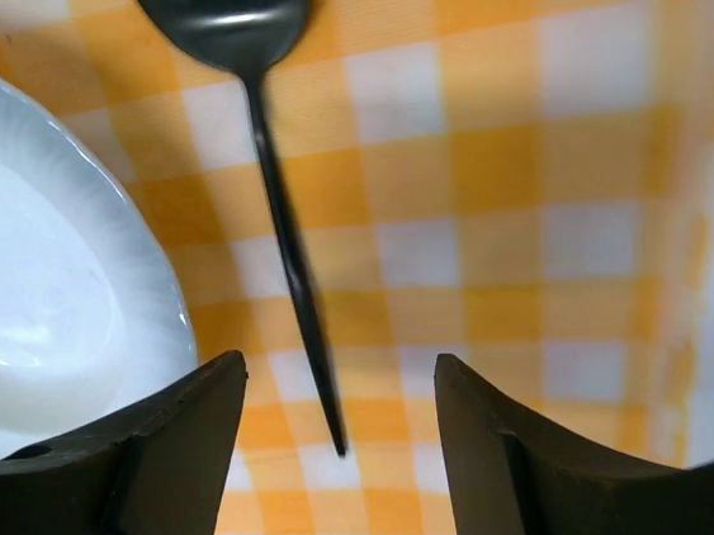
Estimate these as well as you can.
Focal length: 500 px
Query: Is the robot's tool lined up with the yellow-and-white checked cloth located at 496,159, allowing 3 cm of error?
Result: No
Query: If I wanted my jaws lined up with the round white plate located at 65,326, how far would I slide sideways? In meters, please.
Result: 0.112 m left
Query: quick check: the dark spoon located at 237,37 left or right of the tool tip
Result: Left
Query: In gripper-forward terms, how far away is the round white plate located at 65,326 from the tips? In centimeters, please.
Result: 3.8 cm
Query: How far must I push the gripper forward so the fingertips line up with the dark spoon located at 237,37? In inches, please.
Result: 2.3 in
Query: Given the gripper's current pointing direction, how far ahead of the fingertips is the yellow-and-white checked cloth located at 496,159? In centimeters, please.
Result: 4.4 cm
